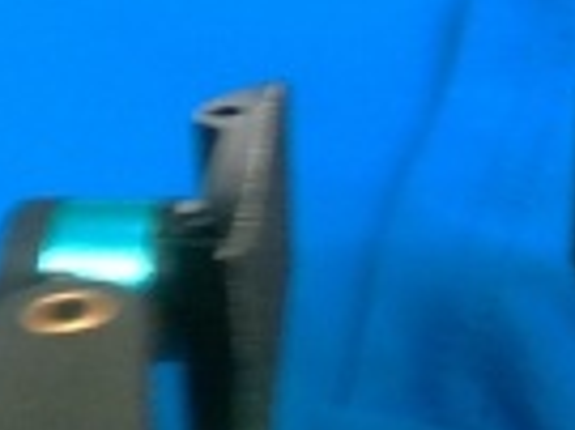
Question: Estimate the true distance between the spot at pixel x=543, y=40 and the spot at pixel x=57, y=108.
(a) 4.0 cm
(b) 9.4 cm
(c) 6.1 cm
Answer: (b) 9.4 cm

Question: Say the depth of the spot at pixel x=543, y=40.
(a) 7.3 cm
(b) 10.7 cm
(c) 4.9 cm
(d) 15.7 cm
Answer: (d) 15.7 cm

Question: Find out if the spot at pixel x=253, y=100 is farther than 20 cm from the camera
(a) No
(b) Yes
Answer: (a) No

